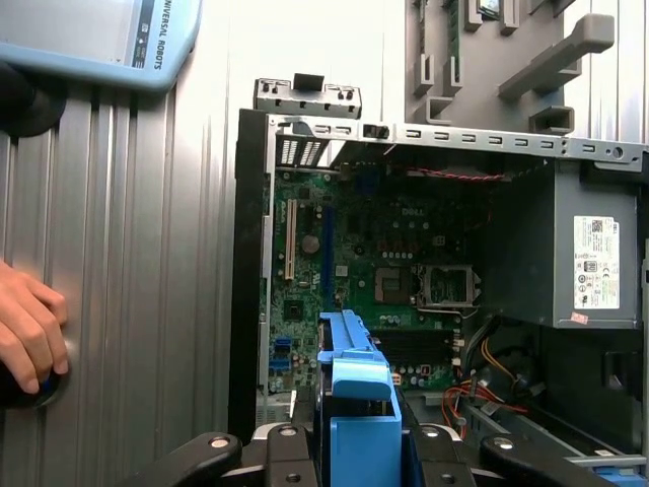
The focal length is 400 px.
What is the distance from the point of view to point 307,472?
0.284 feet

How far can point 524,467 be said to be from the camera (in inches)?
3.70

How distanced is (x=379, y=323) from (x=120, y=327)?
0.284 meters

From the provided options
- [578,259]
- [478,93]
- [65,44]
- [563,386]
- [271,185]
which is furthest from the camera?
[478,93]

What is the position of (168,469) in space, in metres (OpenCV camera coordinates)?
(-0.035, 0.050, 0.090)

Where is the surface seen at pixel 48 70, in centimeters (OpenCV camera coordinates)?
(-27.9, -18.0, 40.1)

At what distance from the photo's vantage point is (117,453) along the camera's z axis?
1.405ft

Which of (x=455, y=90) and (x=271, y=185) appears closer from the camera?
(x=271, y=185)

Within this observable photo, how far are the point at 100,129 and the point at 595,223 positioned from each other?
0.494 m

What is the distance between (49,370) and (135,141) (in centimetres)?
25.0

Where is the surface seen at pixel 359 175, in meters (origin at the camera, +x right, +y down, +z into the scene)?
(0.037, -0.079, 0.429)

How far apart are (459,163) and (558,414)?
1.076ft

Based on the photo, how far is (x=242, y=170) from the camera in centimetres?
28.0

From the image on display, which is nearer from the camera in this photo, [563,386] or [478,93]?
[563,386]

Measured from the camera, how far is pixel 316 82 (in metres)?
0.329

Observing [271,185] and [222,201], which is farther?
[222,201]

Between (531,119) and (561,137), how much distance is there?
0.642ft

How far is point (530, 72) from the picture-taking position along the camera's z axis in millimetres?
432

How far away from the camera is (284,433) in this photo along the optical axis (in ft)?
0.349

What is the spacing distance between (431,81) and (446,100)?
3.2 centimetres

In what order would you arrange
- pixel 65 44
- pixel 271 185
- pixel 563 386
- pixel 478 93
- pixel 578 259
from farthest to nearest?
pixel 478 93, pixel 563 386, pixel 65 44, pixel 578 259, pixel 271 185

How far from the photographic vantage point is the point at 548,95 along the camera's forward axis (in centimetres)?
49.7

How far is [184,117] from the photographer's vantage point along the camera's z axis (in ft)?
1.457
